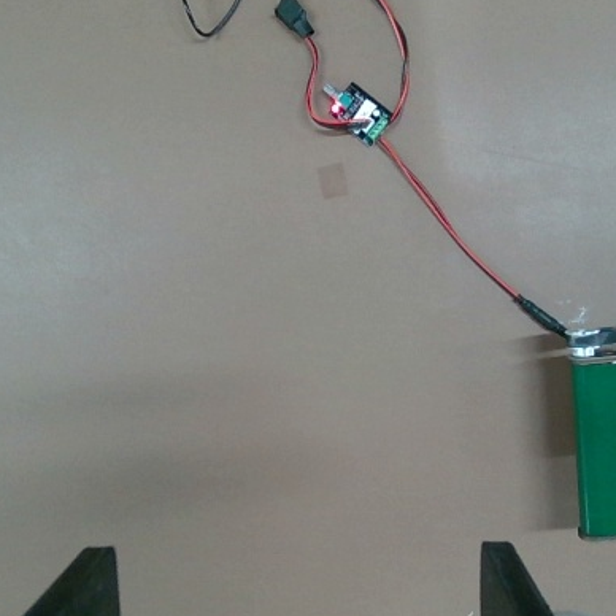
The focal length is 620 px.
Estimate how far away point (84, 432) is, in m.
0.591
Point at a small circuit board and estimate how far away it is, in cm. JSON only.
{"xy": [353, 103], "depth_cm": 54.5}
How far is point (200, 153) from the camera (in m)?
0.561
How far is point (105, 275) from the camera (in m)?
0.575
